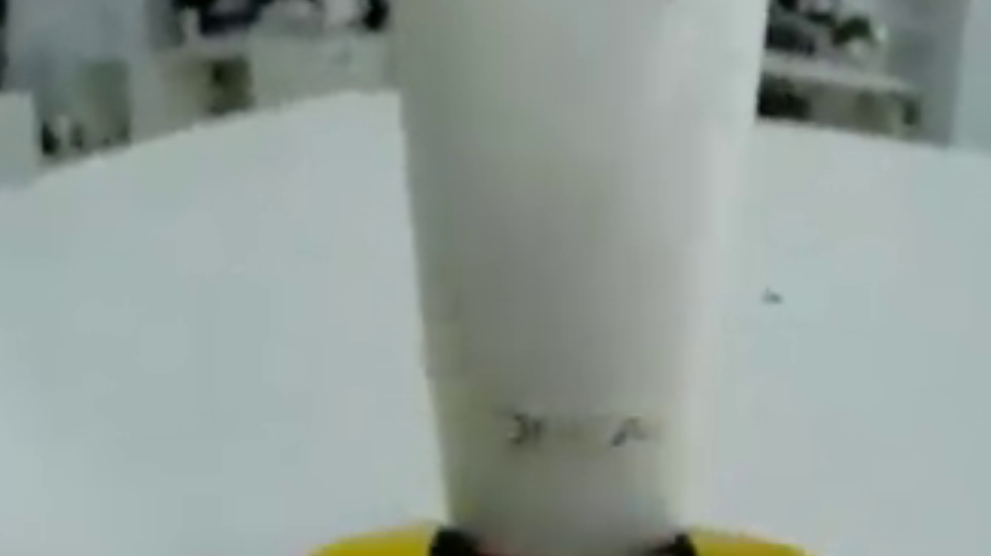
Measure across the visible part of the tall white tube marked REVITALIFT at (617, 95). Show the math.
Actual size ~ 4.5 cm
Endpoints: (402, 95), (755, 95)
Size in the image = 755 - 402 = 353 px
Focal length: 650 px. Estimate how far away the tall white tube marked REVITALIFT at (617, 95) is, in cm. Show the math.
Depth = focal length * actual size / size in the image = 650 * 4.5 / 353 = 8.3 cm
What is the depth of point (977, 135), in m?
2.133
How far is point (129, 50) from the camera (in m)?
3.363
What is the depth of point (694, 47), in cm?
7.2
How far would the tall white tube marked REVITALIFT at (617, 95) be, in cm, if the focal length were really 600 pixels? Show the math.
Depth = focal length * actual size / size in the image = 600 * 4.5 / 353 = 7.6 cm
